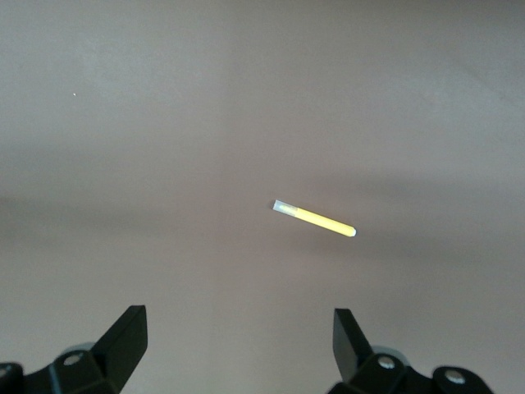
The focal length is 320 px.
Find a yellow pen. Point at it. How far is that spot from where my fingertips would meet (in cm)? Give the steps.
Where the fingertips would meet: at (243, 313), depth ≈ 16.4 cm
Yellow pen: at (316, 218), depth ≈ 48.0 cm
Ahead = object depth - fingertip depth = 48.0 - 16.4 = 31.6 cm
Right of the fingertips ≈ 8.9 cm
Down from the fingertips ≈ -2.9 cm
Distance = √(ahead² + right² + down²) = √(31.6² + 8.9² + (-2.9)²) = 33.0 cm
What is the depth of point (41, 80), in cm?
44.8
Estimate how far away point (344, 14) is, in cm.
41.9
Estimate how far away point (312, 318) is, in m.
0.533
